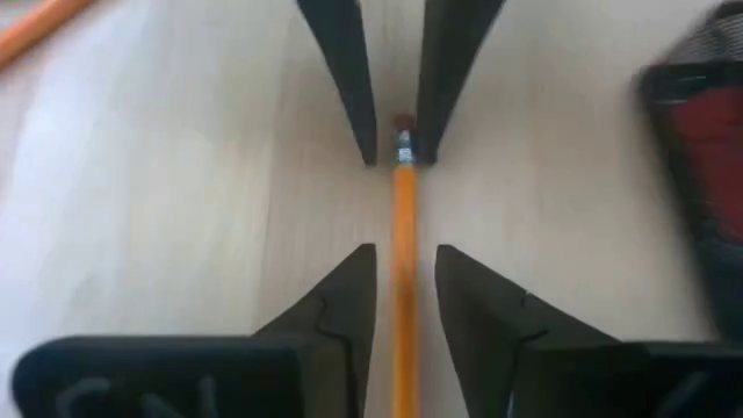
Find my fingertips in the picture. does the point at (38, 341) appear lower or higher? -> lower
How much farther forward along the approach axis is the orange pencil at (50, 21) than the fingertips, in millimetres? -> 70 millimetres
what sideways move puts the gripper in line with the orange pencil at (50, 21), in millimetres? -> left by 138 millimetres
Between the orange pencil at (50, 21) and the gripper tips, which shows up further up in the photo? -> the orange pencil at (50, 21)
